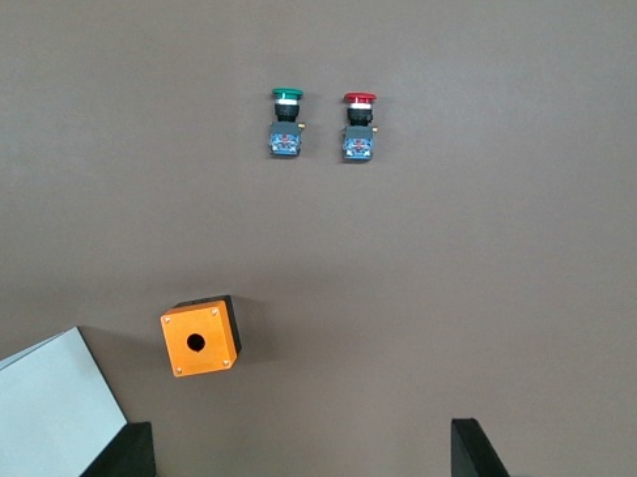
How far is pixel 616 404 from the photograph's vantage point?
0.648 metres

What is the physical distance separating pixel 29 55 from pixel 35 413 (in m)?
0.427

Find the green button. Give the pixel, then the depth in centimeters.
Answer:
[288, 122], 60.8 centimeters

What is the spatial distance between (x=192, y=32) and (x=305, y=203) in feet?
0.813

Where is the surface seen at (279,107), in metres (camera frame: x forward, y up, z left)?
(0.601, 0.154, 0.046)

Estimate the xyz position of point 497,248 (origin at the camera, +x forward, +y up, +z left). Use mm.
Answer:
(631, -13, -227)

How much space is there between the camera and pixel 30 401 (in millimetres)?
534

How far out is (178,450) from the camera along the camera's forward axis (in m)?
0.696

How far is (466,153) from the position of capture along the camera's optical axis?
2.029 ft

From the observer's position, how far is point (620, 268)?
0.624 meters

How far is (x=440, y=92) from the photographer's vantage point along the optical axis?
61.1 centimetres

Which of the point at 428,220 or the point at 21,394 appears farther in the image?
the point at 428,220

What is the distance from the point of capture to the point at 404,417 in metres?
0.670

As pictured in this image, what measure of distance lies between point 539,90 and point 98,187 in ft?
1.841

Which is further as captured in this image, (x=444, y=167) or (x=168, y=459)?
(x=168, y=459)

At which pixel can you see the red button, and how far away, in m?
[359,126], 0.603 m

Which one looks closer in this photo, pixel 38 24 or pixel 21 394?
pixel 21 394

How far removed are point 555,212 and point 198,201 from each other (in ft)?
1.473

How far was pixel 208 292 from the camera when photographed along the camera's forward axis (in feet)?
2.174
